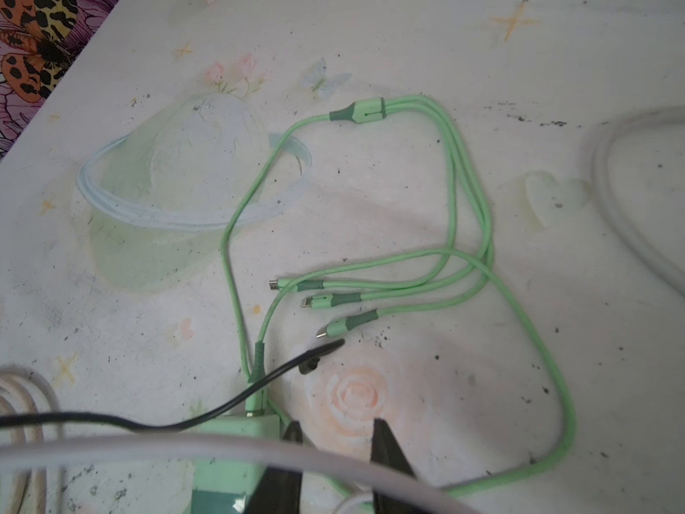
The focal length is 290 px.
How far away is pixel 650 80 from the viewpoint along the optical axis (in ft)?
0.59

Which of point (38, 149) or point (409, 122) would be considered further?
point (38, 149)

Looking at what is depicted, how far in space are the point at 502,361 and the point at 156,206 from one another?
0.29m

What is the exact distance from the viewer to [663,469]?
4.76 inches

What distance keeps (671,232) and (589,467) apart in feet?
0.38

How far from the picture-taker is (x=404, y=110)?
221 millimetres

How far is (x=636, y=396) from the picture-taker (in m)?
0.13

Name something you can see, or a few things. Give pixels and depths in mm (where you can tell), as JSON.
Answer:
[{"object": "black cable", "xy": [229, 406]}, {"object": "table", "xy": [601, 312], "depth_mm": 146}]

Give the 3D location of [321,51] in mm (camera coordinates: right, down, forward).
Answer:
(-20, -173, 268)

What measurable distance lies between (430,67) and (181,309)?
25.7 cm

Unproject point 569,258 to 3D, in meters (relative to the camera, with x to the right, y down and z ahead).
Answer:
(0.122, 0.001, 0.158)

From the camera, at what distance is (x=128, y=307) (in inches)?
9.11

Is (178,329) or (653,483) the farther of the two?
(178,329)

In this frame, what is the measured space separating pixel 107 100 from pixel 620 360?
0.51 metres

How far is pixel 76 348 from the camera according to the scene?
0.23 m

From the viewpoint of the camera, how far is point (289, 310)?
0.627 ft

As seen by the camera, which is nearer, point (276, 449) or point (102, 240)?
point (276, 449)

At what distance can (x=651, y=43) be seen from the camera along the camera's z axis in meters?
0.19
